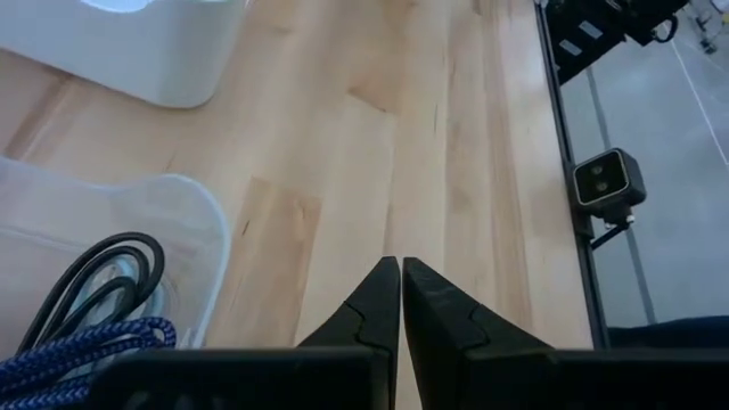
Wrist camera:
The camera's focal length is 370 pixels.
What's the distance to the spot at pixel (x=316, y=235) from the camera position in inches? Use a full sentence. From the viewpoint of this photo, the spot at pixel (x=316, y=235) is 8.3 inches away.
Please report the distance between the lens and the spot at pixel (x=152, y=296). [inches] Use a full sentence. From where the picture was taken, the spot at pixel (x=152, y=296) is about 5.7 inches away.
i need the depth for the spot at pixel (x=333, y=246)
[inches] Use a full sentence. The camera sees the spot at pixel (x=333, y=246) at a depth of 8.4 inches.
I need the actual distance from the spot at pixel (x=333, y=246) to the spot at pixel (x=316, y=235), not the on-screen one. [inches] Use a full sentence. A string stretched from the spot at pixel (x=333, y=246) to the spot at pixel (x=316, y=235) would measure 0.5 inches.
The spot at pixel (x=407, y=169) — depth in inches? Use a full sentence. The photo places the spot at pixel (x=407, y=169) at a depth of 10.5 inches.
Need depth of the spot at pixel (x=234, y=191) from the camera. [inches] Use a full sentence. The distance from the camera to the spot at pixel (x=234, y=191) is 7.7 inches.
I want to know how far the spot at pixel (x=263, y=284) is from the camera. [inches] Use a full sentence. The estimated depth of the spot at pixel (x=263, y=284) from the camera is 7.3 inches.
